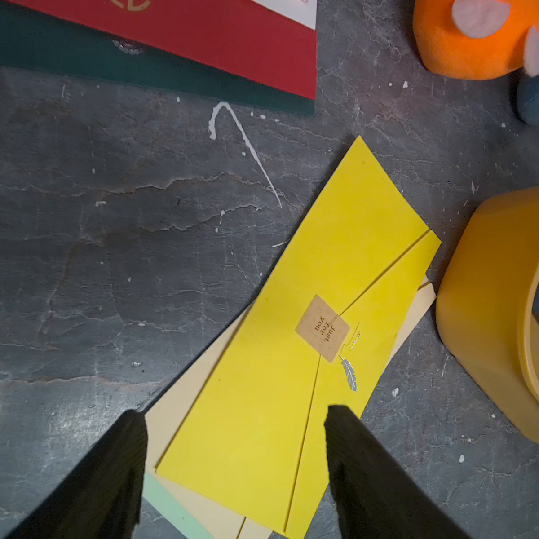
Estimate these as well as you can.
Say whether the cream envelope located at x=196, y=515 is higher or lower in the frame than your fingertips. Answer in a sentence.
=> In the frame, the cream envelope located at x=196, y=515 appears lower than the fingertips.
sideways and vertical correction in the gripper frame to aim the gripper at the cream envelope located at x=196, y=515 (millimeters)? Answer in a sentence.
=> In the gripper's own frame, pointing the fingers straight at the cream envelope located at x=196, y=515 calls for a shift of 22 millimeters left and 106 millimeters down.
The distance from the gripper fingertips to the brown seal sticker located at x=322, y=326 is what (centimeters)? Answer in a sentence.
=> Right now, the brown seal sticker located at x=322, y=326 is 11.7 centimeters from the gripper tips.
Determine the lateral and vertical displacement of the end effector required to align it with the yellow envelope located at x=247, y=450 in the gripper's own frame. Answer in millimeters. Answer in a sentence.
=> To line the gripper up with the yellow envelope located at x=247, y=450 in its own frame, it should move 7 millimeters right and 87 millimeters down.
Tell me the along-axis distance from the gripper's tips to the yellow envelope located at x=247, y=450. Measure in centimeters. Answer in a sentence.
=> Moving straight along its axis, the tool tip reaches the level of the yellow envelope located at x=247, y=450 after 4.8 centimeters.
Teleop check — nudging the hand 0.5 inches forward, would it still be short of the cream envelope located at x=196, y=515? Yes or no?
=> Yes.
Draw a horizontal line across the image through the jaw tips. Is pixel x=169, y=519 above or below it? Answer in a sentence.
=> In the image, pixel x=169, y=519 is below the jaw tips.
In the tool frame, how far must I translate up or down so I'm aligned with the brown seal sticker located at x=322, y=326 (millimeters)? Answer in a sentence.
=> The up/down offset of the brown seal sticker located at x=322, y=326 from the tool axis, in the tool frame, is 39 millimeters down.
